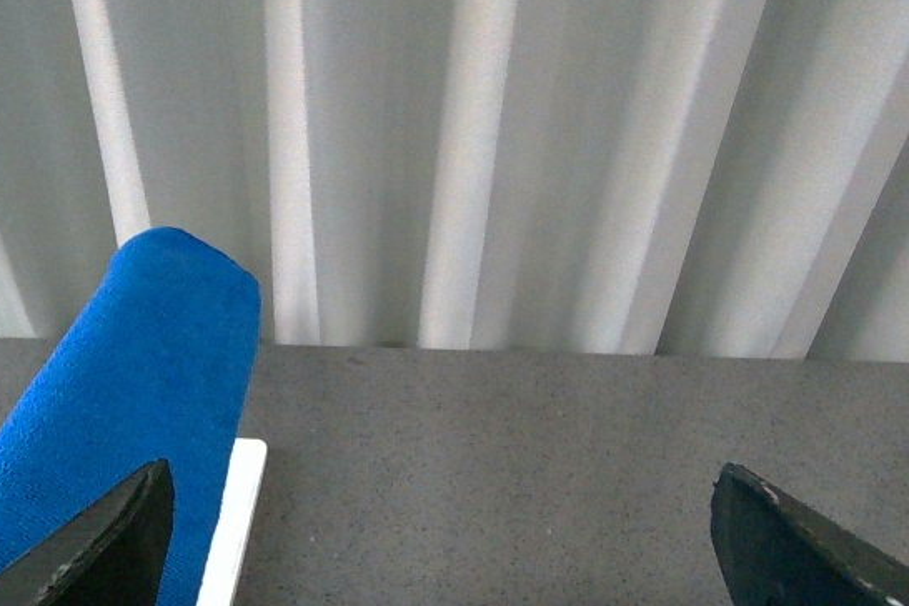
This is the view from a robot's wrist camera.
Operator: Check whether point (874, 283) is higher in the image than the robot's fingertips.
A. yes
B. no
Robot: A
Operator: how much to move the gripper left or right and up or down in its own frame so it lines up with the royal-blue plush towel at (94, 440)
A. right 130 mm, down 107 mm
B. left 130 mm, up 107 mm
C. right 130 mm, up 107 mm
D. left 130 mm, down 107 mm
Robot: D
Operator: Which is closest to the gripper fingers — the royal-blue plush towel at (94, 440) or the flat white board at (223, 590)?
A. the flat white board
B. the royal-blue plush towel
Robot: B
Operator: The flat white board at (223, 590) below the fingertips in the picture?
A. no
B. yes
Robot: B
